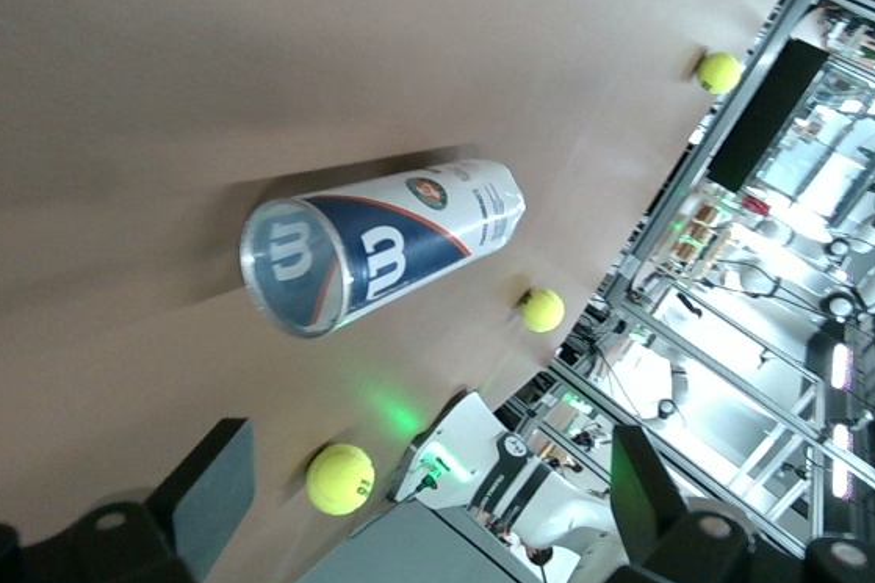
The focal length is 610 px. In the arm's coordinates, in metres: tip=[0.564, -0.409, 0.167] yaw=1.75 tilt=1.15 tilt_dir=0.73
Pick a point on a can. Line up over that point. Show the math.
Can: pixel (329, 256)
Going straight down, the gripper lands at: (94, 152)
Error right in the picture ≈ 0.050 m
Error up in the picture ≈ -0.085 m
Picture right, in the arm's axes = (cos(yaw), sin(yaw)) = (cos(1.75), sin(1.75)) = (-0.178, 0.984)
Picture up, in the arm's axes = (-sin(yaw), cos(yaw)) = (-0.984, -0.178)
Move = error right × picture right + error up × picture up = 0.050 × (-0.178, 0.984) + (-0.085) × (-0.984, -0.178) = (0.075, 0.064) m
Target = tip + move = (0.564, -0.409) + (0.075, 0.064) = (0.639, -0.345) m
Length of the move = √(0.075² + 0.064²) = 0.099 m
Lined up to begin with (within 0.02 m)? 0.099 ≥ 0.02, so no
